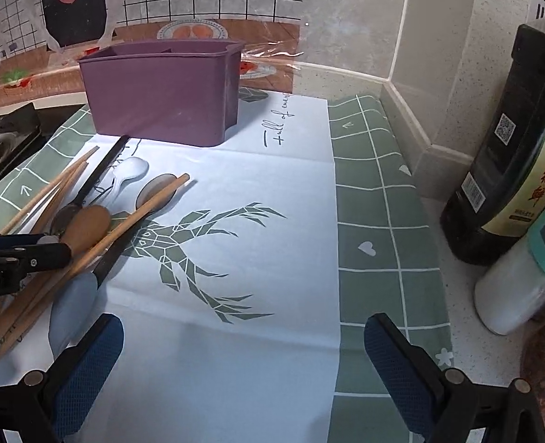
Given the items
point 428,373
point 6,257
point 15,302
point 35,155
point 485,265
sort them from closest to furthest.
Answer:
point 428,373
point 6,257
point 15,302
point 485,265
point 35,155

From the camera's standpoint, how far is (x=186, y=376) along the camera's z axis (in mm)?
140

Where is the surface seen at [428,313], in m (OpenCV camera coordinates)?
(0.111, 0.062, 0.172)

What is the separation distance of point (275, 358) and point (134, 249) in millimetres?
131

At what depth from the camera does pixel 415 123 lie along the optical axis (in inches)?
11.19

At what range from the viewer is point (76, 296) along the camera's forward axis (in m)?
0.148

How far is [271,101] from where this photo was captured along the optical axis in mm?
392

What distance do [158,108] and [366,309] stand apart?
10.77 inches

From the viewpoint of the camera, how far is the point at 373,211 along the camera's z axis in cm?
24.6

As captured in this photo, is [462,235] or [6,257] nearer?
[6,257]

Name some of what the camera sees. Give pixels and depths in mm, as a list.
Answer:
- white deer-print cloth [245, 288]: 186 mm
- pale blue spoon [73, 306]: 143 mm

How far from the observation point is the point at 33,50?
353 mm

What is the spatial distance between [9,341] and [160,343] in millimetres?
120

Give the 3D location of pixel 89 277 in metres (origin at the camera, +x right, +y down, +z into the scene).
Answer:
(-0.121, 0.037, 0.161)

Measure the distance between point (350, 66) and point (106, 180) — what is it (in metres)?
0.370

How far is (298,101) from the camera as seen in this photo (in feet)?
1.304

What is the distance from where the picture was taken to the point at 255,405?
0.440 feet

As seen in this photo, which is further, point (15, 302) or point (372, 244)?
point (372, 244)
